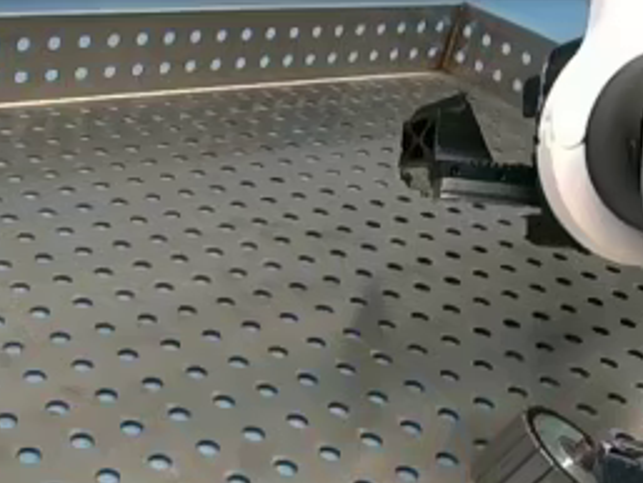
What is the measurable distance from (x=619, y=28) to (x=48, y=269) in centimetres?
18.7

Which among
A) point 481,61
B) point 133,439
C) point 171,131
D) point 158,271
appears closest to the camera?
point 133,439

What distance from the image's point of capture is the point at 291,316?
339mm

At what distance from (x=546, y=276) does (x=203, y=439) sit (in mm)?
191

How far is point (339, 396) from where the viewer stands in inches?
12.04

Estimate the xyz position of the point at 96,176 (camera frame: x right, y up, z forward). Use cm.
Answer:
(-9.1, 2.6, 39.7)

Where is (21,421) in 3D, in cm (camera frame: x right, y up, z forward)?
(-8.1, -4.9, 25.8)

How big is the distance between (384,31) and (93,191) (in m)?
0.271

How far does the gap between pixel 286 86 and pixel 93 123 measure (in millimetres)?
135

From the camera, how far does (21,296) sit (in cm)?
30.9

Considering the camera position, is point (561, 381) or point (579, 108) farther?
point (561, 381)

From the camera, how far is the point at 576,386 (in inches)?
13.58

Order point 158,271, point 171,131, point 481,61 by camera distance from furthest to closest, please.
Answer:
point 481,61, point 171,131, point 158,271

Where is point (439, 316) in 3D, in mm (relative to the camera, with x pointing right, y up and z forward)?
(42, -28, 364)

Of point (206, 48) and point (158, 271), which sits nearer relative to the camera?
point (158, 271)

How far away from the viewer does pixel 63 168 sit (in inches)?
15.60

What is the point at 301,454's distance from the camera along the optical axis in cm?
27.7

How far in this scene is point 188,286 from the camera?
33.6 cm

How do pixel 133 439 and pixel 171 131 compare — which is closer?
pixel 133 439

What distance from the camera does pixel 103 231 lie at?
360 millimetres

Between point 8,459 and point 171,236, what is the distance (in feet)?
0.442

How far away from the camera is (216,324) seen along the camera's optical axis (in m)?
0.321

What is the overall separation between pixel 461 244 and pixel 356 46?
0.666 feet
